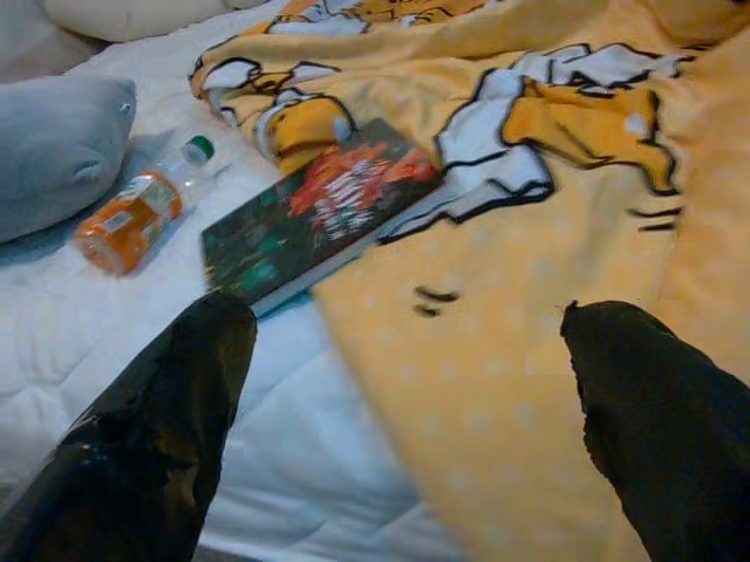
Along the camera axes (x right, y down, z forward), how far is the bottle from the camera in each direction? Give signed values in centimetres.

-21.8, -3.9, 41.4

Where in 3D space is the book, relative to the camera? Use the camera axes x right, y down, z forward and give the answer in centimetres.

-4.3, -4.5, 36.3

